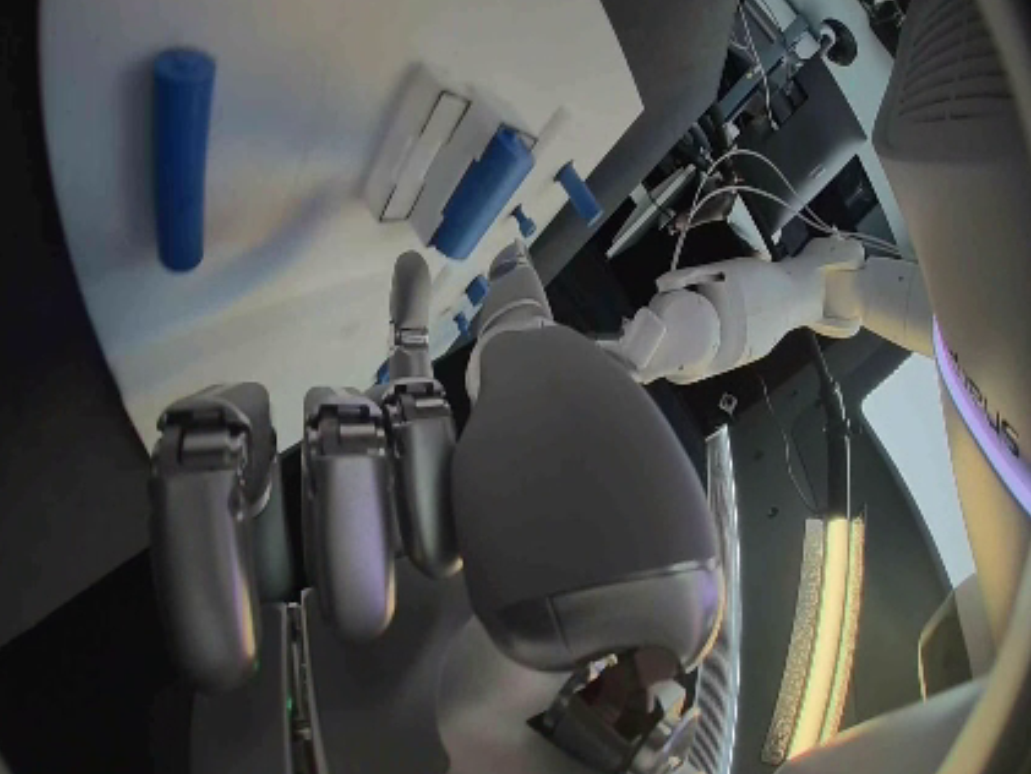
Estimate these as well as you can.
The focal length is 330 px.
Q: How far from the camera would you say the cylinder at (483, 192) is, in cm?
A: about 14.3 centimeters
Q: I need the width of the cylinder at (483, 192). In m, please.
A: about 0.023 meters
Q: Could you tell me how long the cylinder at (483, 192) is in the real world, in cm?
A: about 6.1 centimeters
